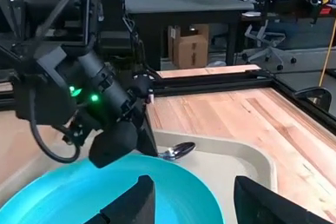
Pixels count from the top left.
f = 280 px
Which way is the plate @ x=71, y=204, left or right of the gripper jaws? left
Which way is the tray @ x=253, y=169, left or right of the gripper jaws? right
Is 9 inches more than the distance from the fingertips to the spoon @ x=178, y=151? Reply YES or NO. NO.
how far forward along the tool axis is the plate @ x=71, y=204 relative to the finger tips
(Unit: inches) 8.3
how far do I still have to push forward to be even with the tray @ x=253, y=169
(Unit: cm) 28.5
